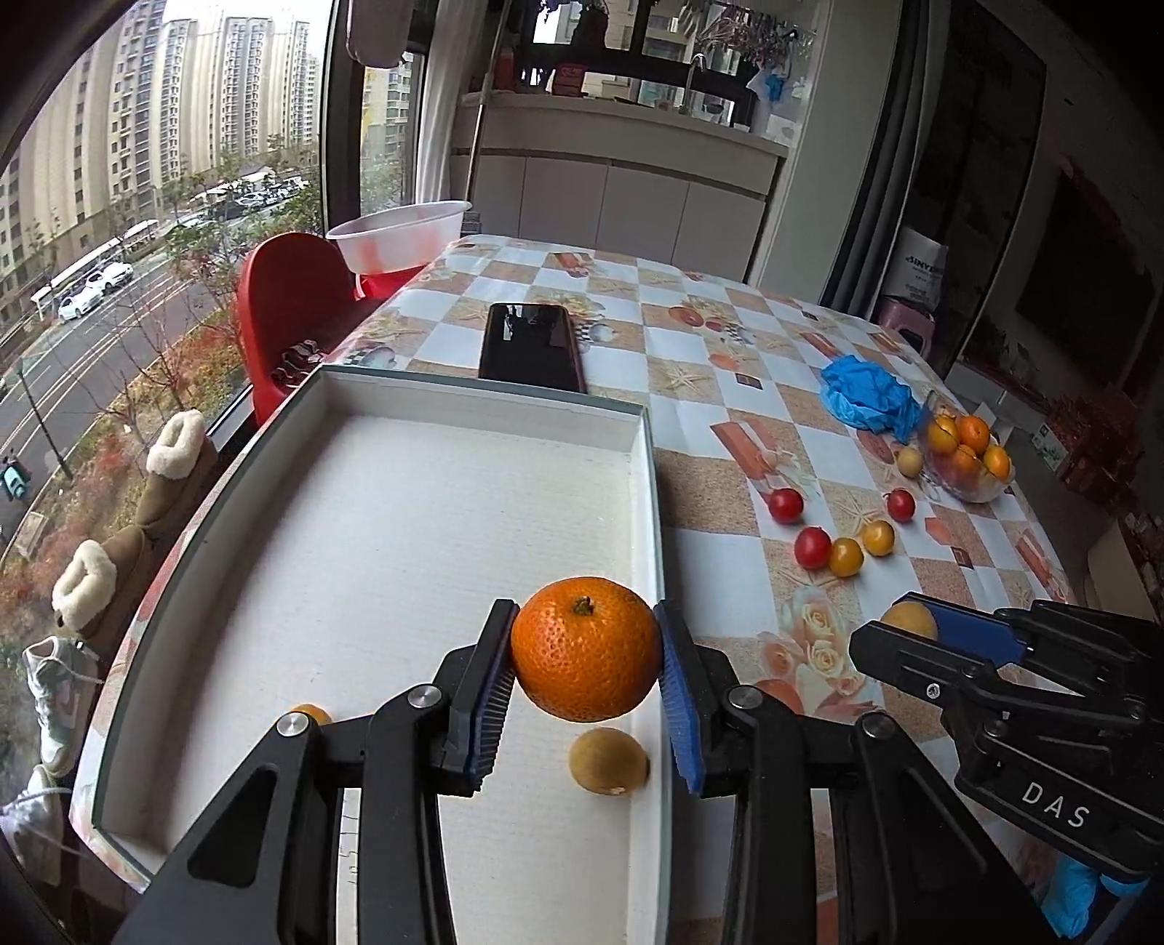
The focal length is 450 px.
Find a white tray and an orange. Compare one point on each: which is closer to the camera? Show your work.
White tray: pixel (357, 549), depth ≈ 19.8 cm
Orange: pixel (583, 641), depth ≈ 9.2 cm
Compare the depths: 9.2 < 19.8
Closer: orange
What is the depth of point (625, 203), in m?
1.334
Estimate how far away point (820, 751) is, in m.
0.062
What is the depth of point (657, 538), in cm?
19.3
